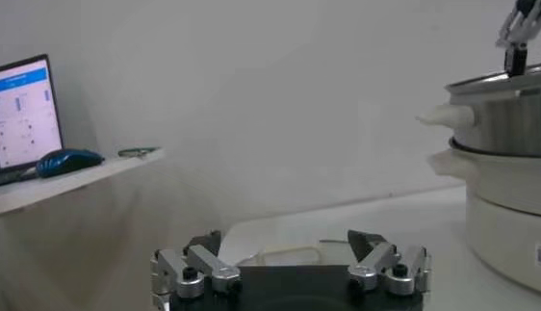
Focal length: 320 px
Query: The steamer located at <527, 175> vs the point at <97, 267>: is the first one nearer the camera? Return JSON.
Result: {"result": true}
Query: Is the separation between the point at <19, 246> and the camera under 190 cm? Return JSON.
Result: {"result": true}
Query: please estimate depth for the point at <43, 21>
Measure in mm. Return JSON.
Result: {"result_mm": 766}
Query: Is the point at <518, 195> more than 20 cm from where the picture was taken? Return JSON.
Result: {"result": true}
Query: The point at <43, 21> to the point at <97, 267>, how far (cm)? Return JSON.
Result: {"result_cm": 64.5}
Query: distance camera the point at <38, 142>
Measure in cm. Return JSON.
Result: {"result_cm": 71.3}
